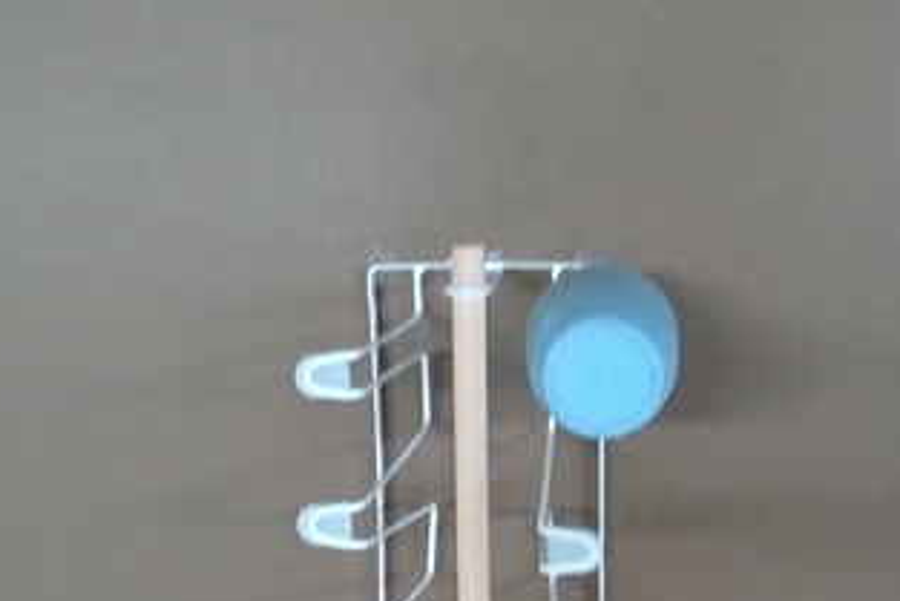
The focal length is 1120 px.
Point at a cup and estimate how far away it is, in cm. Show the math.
Location: (602, 349)
Opposite edges: (527, 352), (680, 352)
Apparent span = 680 - 527 = 153 px
Real span ~ 6.6 cm
Distance from the camera = focal length * real span / apparent span = 1120 * 6.6 / 153 = 48.3 cm
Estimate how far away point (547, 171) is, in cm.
62.0
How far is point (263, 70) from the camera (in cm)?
61.6
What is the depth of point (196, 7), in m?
0.61
